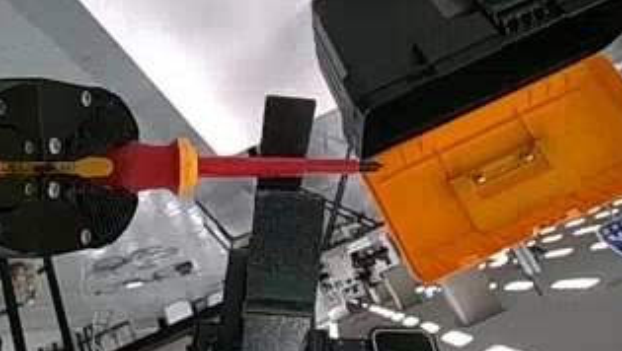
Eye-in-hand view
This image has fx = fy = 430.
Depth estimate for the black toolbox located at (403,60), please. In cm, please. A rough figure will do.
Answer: About 42 cm from the camera.
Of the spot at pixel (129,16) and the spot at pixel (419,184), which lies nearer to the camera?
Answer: The spot at pixel (129,16).
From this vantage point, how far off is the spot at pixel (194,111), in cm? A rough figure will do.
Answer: I'd estimate 56 cm.
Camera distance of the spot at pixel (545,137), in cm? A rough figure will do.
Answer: 61 cm or so.
